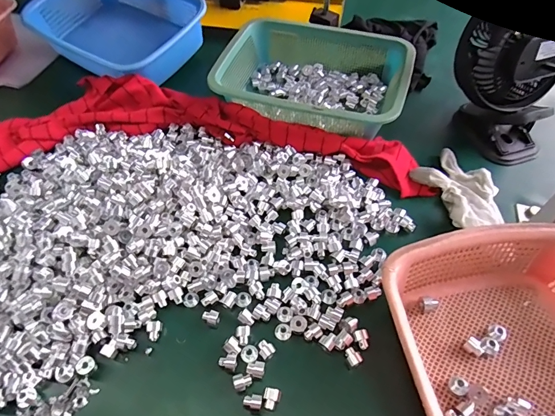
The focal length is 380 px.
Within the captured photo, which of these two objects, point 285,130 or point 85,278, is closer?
point 85,278

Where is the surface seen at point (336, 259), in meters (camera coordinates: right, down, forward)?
(0.068, 0.059, 0.438)

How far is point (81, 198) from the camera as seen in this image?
449 millimetres

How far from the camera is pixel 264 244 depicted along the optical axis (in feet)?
1.473

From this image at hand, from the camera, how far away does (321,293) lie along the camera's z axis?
415 millimetres

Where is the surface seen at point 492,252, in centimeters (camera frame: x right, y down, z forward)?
(22.3, 4.6, 39.3)

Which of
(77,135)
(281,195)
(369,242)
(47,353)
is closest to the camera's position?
(47,353)

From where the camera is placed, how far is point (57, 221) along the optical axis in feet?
1.419

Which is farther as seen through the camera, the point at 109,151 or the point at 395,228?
the point at 109,151

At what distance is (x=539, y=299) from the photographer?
405mm

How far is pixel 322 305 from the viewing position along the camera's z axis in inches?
16.10

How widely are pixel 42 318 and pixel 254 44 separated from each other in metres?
0.507

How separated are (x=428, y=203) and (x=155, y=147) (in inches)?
14.76

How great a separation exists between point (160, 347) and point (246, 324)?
0.300 ft

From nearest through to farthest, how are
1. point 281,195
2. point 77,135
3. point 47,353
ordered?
1. point 47,353
2. point 281,195
3. point 77,135

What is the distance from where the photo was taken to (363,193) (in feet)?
1.609

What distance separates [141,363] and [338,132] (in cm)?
38.4

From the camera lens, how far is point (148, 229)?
0.432 metres

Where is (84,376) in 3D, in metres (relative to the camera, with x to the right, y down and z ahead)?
(-0.190, 0.166, 0.374)

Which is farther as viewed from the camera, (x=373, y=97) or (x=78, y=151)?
(x=373, y=97)

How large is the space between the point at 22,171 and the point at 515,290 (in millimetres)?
628

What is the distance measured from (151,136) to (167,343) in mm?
295

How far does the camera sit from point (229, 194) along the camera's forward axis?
484mm
